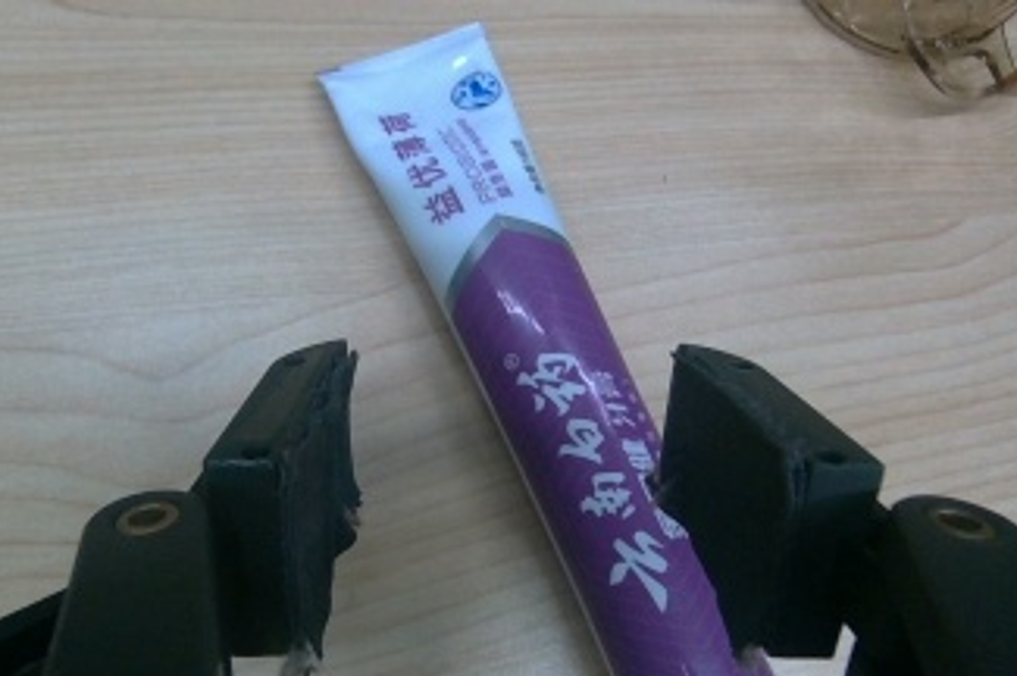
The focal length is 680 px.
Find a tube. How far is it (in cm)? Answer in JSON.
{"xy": [552, 389], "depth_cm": 14.0}
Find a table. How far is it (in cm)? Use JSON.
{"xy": [17, 201], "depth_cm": 16.5}
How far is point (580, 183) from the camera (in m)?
0.184
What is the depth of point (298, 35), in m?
0.186
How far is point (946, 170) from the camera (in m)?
0.199
